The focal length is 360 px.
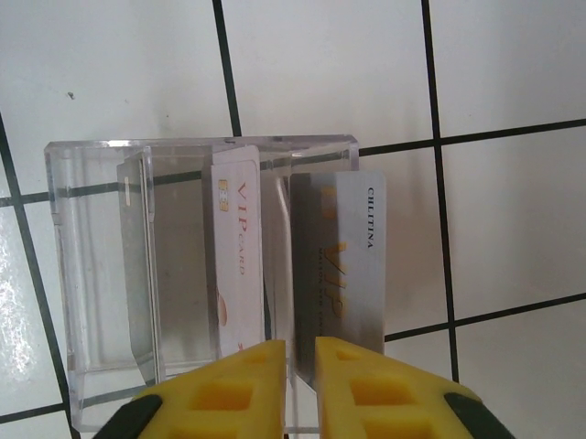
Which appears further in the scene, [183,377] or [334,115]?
[334,115]

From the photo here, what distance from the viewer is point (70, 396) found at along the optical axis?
172 millimetres

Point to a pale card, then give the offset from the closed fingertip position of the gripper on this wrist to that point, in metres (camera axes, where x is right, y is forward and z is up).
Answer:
(236,247), offset (-0.021, 0.029, 0.026)

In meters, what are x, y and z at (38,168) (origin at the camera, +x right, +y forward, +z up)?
(-0.112, 0.158, 0.024)

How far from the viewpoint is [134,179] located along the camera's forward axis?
0.163 m

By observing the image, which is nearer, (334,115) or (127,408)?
(127,408)

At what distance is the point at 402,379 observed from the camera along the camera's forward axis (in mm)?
68

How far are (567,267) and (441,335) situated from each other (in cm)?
8.5

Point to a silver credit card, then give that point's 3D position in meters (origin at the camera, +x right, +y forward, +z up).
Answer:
(341, 265), at (0.014, 0.106, -0.012)

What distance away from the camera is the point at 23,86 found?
15.4cm

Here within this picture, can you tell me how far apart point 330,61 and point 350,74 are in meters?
0.011

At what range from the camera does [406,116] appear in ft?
0.596

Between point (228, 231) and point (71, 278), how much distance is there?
0.090 meters

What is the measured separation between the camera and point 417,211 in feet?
0.619

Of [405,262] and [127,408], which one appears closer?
[127,408]

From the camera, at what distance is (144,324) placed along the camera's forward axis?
17.0 cm

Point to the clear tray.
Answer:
[97,274]

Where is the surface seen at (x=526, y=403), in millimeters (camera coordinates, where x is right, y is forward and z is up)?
(139, 214, -108)

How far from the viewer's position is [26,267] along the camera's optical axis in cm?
16.2

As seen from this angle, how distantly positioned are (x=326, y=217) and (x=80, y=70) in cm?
12.9
